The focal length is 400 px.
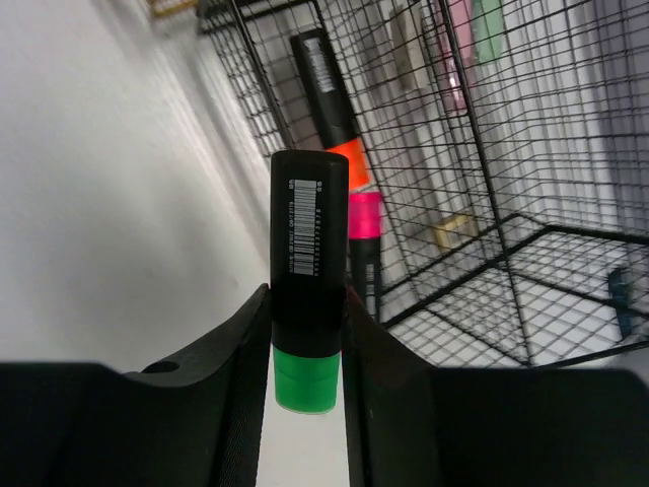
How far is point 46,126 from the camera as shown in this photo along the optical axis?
24.8 centimetres

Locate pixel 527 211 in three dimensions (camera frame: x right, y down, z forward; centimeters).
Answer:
(20.5, -3.8, 39.8)

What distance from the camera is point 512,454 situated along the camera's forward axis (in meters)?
0.029

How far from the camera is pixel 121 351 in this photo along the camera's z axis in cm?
29.0

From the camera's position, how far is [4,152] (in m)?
0.243

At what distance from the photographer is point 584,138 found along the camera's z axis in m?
0.410

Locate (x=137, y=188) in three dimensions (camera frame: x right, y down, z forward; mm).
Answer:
(-130, -43, 274)

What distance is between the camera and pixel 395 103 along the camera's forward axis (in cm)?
32.5

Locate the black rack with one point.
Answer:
[487, 203]

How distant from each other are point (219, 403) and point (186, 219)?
245mm

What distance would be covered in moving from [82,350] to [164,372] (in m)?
0.262

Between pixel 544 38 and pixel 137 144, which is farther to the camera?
pixel 544 38

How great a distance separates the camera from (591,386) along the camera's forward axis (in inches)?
1.28

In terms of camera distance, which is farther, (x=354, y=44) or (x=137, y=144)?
(x=354, y=44)

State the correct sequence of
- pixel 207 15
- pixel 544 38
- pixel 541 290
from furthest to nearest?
pixel 541 290, pixel 544 38, pixel 207 15

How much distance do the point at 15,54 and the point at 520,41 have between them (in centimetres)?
38.8

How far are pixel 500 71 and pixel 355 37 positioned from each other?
0.475ft

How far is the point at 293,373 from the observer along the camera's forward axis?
0.142 meters

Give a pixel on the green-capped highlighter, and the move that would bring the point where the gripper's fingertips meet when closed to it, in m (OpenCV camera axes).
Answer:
[307,254], offset (0.001, -0.015, -0.025)
